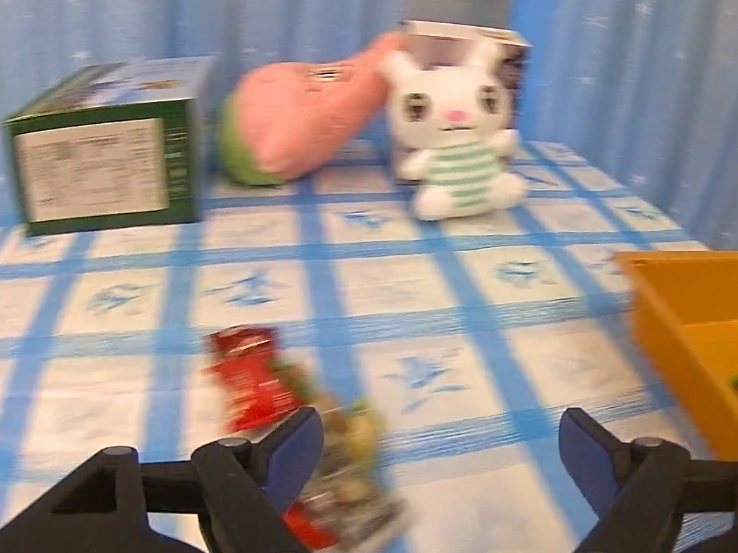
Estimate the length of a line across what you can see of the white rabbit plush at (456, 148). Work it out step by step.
Actual span ~ 15.8 cm
Endpoints: (443, 67), (467, 215)
Apparent span = sqrt((467 - 443)**2 + (215 - 67)**2) = 150 px
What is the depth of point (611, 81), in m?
0.803
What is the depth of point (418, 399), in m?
0.348
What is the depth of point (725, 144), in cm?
84.5
